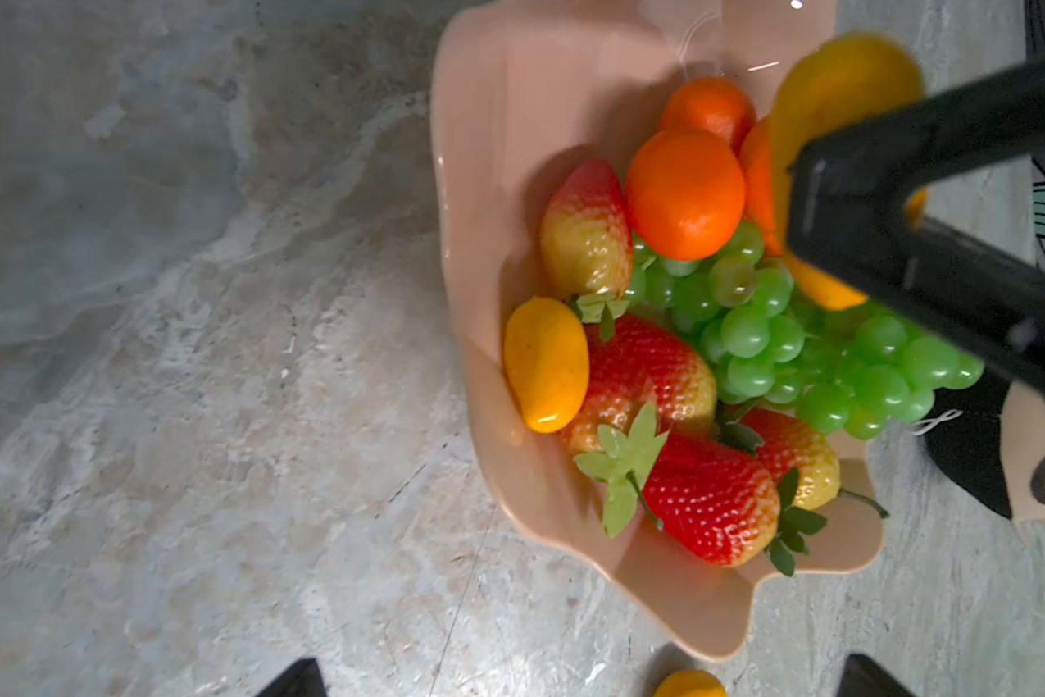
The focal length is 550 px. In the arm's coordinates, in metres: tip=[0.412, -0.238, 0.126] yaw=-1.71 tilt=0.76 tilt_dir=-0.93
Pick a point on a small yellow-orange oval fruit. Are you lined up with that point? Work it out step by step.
Small yellow-orange oval fruit: pixel (690, 696)
Going straight down, the gripper lands at: (398, 532)
Gap right in the image: about 0.122 m
Gap up in the image: about -0.081 m
Image right, in the arm's axes = (cos(yaw), sin(yaw)) = (cos(-1.71), sin(-1.71)) = (-0.139, -0.990)
Image up, in the arm's axes = (-sin(yaw), cos(yaw)) = (0.990, -0.139)
Move = gap right * image right + gap up * image up = 0.122 * (-0.139, -0.990) + (-0.081) * (0.990, -0.139) = (-0.097, -0.110) m
New position = tip + move = (0.412, -0.238) + (-0.097, -0.110) = (0.315, -0.348) m
Distance to move = sqrt((-0.097)^2 + (-0.110)^2) = 0.147 m
Lined up (within 0.02 m)? 0.147 >= 0.02, so no
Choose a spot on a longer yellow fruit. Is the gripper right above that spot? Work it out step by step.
Longer yellow fruit: pixel (542, 338)
Going straight down, the gripper lands at: (398, 532)
Gap right in the image: about 0.027 m
Gap up in the image: about 0.060 m
Image right, in the arm's axes = (cos(yaw), sin(yaw)) = (cos(-1.71), sin(-1.71)) = (-0.139, -0.990)
Image up, in the arm's axes = (-sin(yaw), cos(yaw)) = (0.990, -0.139)
Move = gap right * image right + gap up * image up = 0.027 * (-0.139, -0.990) + 0.060 * (0.990, -0.139) = (0.056, -0.035) m
New position = tip + move = (0.412, -0.238) + (0.056, -0.035) = (0.468, -0.273) m
Distance to move = sqrt(0.056^2 + (-0.035)^2) = 0.066 m
Lined up (within 0.02 m)? 0.066 >= 0.02, so no
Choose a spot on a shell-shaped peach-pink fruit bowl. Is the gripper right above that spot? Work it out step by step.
Shell-shaped peach-pink fruit bowl: pixel (641, 2)
Going straight down, the gripper lands at: (398, 532)
Gap right in the image: about 0.074 m
Gap up in the image: about 0.178 m
Image right, in the arm's axes = (cos(yaw), sin(yaw)) = (cos(-1.71), sin(-1.71)) = (-0.139, -0.990)
Image up, in the arm's axes = (-sin(yaw), cos(yaw)) = (0.990, -0.139)
Move = gap right * image right + gap up * image up = 0.074 * (-0.139, -0.990) + 0.178 * (0.990, -0.139) = (0.166, -0.098) m
New position = tip + move = (0.412, -0.238) + (0.166, -0.098) = (0.578, -0.336) m
Distance to move = sqrt(0.166^2 + (-0.098)^2) = 0.193 m
Lined up (within 0.02 m)? 0.193 >= 0.02, so no
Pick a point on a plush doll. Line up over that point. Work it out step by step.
Plush doll: pixel (1018, 450)
Going straight down, the gripper lands at: (398, 532)
Gap right in the image: about 0.356 m
Gap up in the image: about 0.010 m
Image right, in the arm's axes = (cos(yaw), sin(yaw)) = (cos(-1.71), sin(-1.71)) = (-0.139, -0.990)
Image up, in the arm's axes = (-sin(yaw), cos(yaw)) = (0.990, -0.139)
Move = gap right * image right + gap up * image up = 0.356 * (-0.139, -0.990) + 0.010 * (0.990, -0.139) = (-0.040, -0.354) m
New position = tip + move = (0.412, -0.238) + (-0.040, -0.354) = (0.372, -0.592) m
Distance to move = sqrt((-0.040)^2 + (-0.354)^2) = 0.356 m
Lined up to begin with (within 0.02 m)? 0.356 >= 0.02, so no
